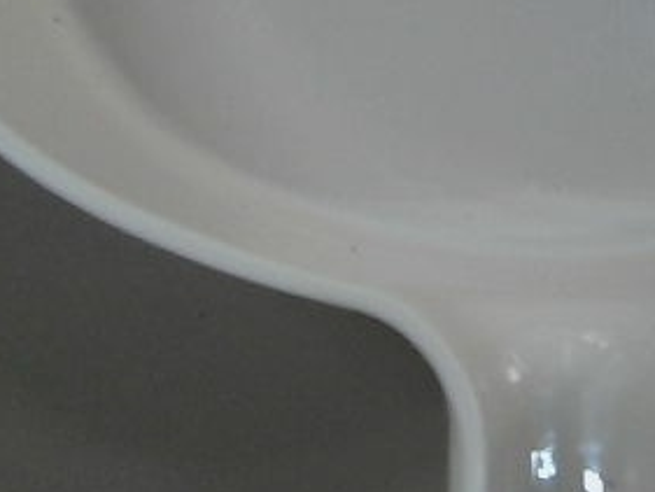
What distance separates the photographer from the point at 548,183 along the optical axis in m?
0.196

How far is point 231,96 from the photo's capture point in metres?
0.201

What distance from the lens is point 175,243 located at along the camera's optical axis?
0.148 meters

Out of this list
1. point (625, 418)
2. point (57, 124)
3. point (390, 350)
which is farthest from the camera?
point (390, 350)

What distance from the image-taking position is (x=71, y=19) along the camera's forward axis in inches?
7.71

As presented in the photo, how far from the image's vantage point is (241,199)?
196 millimetres

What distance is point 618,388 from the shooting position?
0.143m

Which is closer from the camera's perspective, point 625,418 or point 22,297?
point 625,418

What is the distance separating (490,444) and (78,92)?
0.095 m

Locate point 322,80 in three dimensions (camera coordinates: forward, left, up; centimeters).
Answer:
(20.2, 0.1, 3.1)

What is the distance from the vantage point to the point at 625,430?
140 mm

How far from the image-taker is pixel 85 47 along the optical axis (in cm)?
19.6

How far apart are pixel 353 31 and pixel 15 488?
0.373ft

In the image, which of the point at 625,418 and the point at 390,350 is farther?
the point at 390,350

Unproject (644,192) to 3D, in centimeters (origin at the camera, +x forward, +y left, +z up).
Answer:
(19.2, -5.8, 1.0)

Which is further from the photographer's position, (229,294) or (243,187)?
(229,294)

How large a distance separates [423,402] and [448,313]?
0.238 ft

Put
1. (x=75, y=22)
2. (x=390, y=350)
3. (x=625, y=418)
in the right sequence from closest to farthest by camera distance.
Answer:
1. (x=625, y=418)
2. (x=75, y=22)
3. (x=390, y=350)

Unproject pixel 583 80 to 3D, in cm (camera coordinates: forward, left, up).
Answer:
(19.7, -4.8, 3.1)

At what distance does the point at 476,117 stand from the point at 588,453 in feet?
0.257

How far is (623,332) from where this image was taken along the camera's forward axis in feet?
0.487

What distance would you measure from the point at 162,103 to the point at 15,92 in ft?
0.111

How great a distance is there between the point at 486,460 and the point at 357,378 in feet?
0.275
